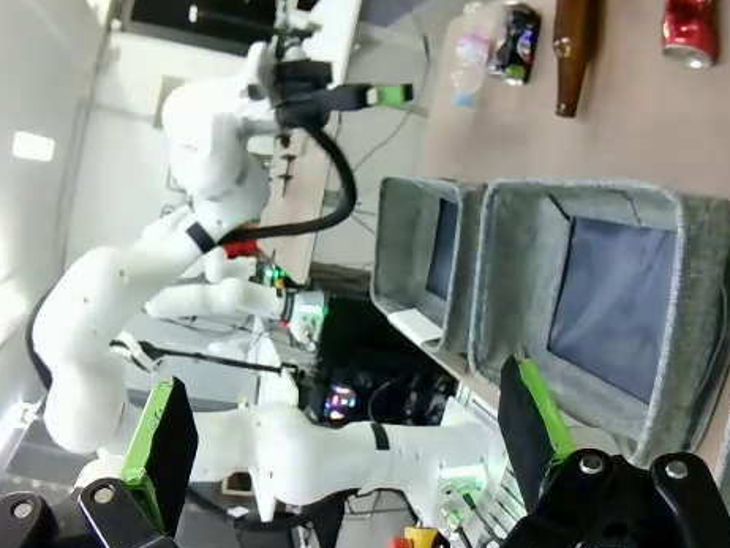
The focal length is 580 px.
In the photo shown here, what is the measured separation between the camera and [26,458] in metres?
3.585

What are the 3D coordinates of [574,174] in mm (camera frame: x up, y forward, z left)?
(112, 628, -242)

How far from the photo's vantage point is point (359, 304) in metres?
1.914

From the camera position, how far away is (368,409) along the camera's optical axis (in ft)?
7.536

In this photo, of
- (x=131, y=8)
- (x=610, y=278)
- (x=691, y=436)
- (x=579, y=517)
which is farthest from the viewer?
(x=131, y=8)

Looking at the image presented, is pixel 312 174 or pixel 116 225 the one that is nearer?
pixel 312 174

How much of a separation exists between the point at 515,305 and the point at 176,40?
4991 millimetres

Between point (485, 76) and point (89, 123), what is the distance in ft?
15.624

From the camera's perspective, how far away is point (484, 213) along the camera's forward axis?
59.8 centimetres

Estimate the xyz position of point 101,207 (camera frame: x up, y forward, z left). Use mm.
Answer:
(592, 4789, 2359)

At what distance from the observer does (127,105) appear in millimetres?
4725

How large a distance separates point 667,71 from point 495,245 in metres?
0.258

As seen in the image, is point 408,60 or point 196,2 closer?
point 408,60

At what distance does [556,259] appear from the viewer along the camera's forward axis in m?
0.606

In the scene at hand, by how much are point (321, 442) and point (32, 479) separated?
3657mm

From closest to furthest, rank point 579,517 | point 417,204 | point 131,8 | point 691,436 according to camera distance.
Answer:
point 579,517
point 691,436
point 417,204
point 131,8

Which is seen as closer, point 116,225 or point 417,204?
point 417,204

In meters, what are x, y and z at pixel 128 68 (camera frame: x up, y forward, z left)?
(1.862, 4.680, 2.115)

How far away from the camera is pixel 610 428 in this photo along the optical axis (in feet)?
1.564

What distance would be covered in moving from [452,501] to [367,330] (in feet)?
3.626

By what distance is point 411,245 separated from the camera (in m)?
0.901

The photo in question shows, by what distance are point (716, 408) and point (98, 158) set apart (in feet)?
17.111

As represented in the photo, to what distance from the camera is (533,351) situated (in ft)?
2.010
